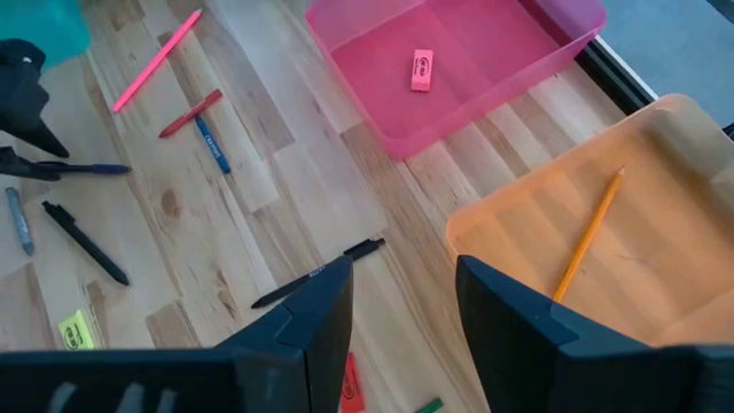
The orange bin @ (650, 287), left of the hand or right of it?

Right.

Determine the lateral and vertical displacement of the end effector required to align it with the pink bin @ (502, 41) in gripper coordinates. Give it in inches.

Right 5.5 inches, up 3.4 inches.

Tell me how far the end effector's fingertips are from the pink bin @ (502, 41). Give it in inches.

16.2 inches.

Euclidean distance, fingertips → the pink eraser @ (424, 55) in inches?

14.8 inches.

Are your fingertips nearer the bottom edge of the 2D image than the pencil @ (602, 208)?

Yes.

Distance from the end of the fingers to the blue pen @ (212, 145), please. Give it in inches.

14.7 inches.

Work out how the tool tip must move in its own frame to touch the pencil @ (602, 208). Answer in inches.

Right 8.5 inches, down 2.9 inches, forward 9.7 inches.

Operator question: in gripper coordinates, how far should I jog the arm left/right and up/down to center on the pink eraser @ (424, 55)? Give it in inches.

Right 1.9 inches, up 2.7 inches.

